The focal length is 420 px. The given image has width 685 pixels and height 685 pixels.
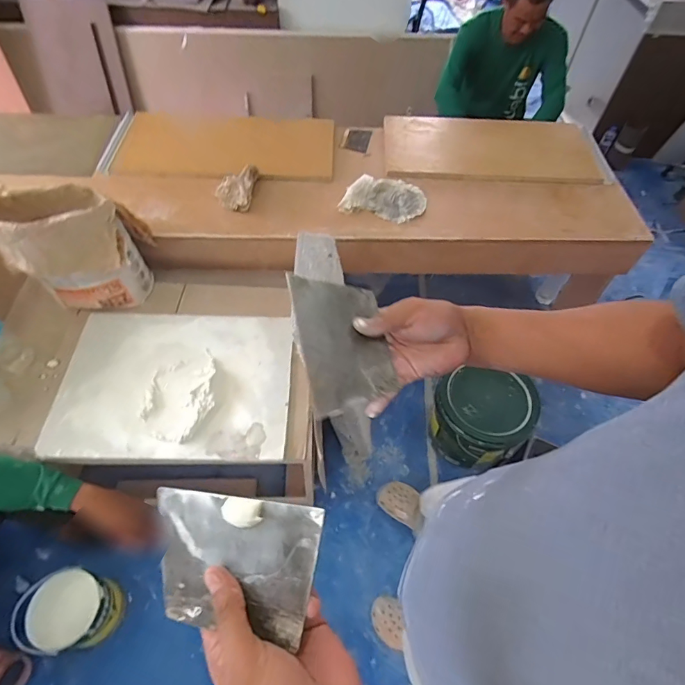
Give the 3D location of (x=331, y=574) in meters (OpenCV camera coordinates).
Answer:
(-0.033, 0.699, 1.277)

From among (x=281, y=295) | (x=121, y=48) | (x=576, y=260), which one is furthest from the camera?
(x=121, y=48)

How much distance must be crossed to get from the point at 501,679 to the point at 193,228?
3.976 ft

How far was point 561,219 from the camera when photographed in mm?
1336

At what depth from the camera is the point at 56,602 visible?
3.488ft

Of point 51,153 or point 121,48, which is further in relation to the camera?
point 121,48

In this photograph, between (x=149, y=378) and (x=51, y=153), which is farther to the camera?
(x=51, y=153)

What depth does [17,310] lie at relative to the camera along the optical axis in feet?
3.531

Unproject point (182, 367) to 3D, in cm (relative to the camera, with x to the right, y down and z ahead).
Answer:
(-40.8, 6.5, 107.8)

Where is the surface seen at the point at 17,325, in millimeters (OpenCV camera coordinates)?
(-818, -43, 1065)

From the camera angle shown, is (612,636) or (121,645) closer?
(612,636)

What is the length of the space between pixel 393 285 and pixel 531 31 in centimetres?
113.5

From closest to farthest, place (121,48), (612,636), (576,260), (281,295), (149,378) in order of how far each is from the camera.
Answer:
(612,636), (149,378), (281,295), (576,260), (121,48)

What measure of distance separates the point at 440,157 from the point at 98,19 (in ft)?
5.845

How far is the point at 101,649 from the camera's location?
1.216 meters

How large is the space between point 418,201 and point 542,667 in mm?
1226

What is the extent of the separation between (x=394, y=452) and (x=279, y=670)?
1.269 meters

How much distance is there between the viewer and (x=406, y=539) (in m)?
1.342

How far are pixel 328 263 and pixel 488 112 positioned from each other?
1675mm

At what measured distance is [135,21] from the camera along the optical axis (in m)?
1.983

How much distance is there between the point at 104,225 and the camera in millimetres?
939

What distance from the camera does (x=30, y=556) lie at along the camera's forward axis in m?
1.294

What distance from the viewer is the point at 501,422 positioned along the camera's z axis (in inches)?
49.42
